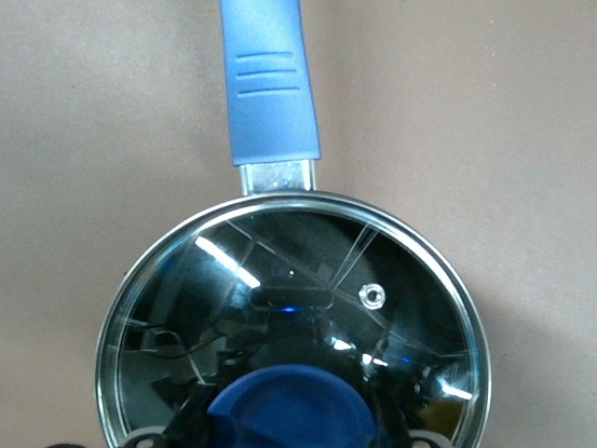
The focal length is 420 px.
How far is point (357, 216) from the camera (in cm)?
17.5
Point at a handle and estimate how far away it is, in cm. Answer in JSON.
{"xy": [272, 123], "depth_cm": 16.8}
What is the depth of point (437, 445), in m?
0.116
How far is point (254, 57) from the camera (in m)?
0.156
